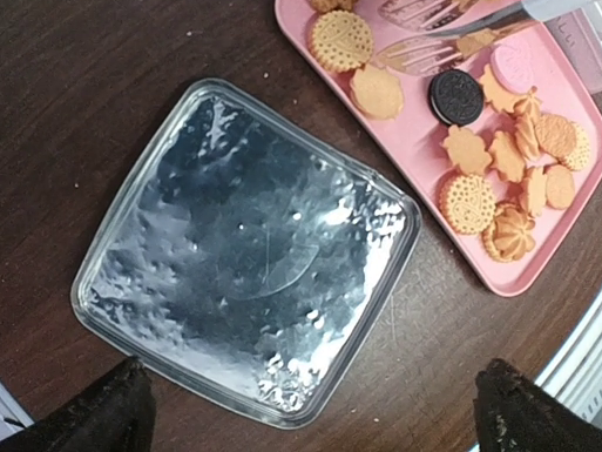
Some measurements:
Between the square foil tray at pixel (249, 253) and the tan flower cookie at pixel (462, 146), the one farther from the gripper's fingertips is the tan flower cookie.
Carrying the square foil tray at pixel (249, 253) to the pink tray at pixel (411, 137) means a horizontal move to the right in the frame.
